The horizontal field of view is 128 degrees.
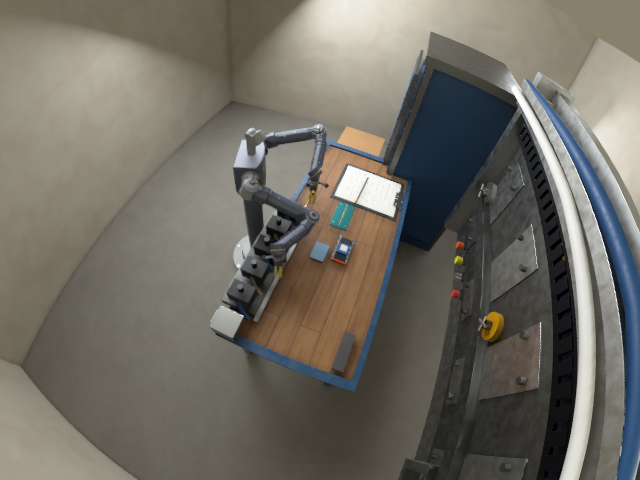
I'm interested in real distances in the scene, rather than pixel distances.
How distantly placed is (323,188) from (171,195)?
208.8 centimetres

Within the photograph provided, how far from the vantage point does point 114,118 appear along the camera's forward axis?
7.811 feet

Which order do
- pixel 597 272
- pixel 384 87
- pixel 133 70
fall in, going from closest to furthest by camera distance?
pixel 597 272, pixel 133 70, pixel 384 87

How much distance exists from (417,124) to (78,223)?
3.588 metres

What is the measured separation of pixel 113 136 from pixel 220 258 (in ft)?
6.263

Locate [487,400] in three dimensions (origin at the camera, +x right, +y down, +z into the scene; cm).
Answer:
(77.4, 74.2, 101.5)

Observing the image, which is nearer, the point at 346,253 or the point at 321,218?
the point at 346,253

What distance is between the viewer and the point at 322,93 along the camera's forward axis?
3.934 m

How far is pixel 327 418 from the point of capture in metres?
2.129

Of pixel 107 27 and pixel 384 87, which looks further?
pixel 384 87

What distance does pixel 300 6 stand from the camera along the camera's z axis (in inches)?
114.12

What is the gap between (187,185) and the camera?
132.02 inches

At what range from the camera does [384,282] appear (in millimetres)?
1938

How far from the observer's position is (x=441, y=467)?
946 mm

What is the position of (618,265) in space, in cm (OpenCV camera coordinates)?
(81.0, 6.9, 46.7)

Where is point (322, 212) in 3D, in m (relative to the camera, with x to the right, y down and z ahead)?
(0.020, -0.217, 2.241)

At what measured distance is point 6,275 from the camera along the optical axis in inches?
59.71

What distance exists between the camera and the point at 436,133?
81.84 inches

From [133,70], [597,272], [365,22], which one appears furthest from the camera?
[365,22]

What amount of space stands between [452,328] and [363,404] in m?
1.098

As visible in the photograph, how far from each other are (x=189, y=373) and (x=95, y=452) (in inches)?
51.71

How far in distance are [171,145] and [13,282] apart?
278.8 cm
